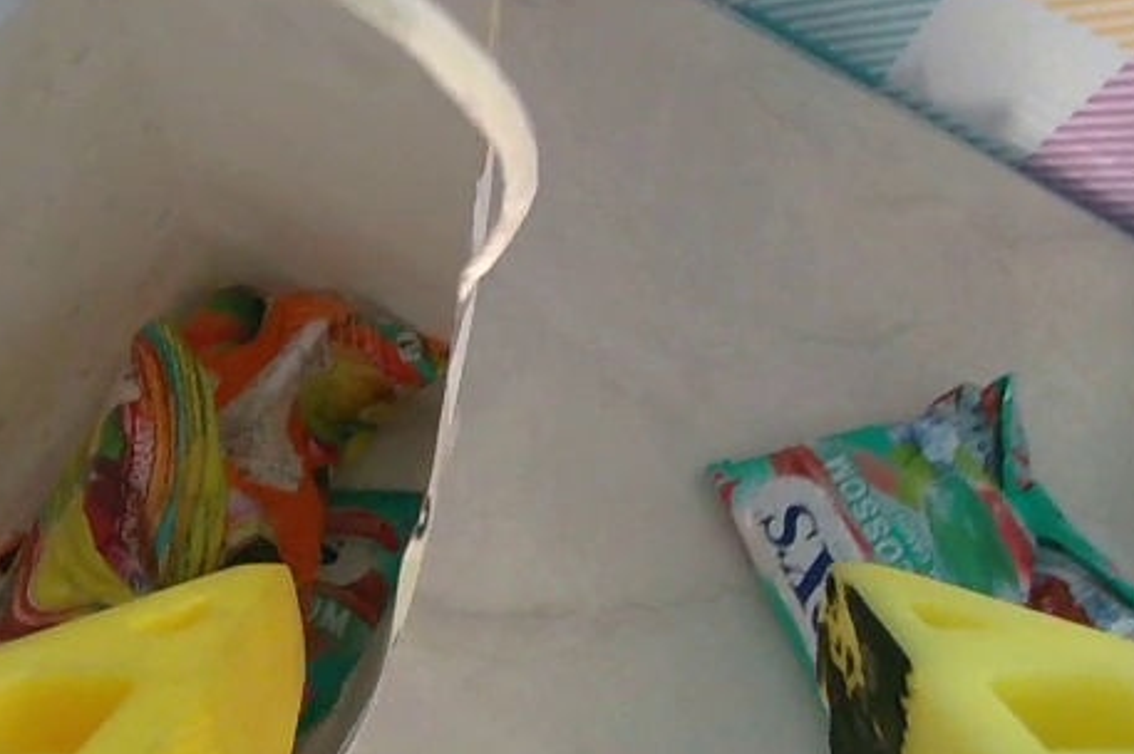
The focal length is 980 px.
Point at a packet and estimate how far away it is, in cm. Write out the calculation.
Position in the image: (370, 524)
Endpoints: (332, 711), (377, 493)
Size in the image = √((377 − 332)² + (711 − 493)²) = 223 px
Physical size ≈ 7.8 cm
Distance = focal length × physical size ÷ size in the image = 980 × 7.8 ÷ 223 = 34.3 cm
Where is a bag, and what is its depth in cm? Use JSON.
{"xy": [122, 115], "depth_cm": 27.0}
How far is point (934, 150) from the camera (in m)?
0.510
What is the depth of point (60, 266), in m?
0.281
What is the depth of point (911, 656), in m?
0.071
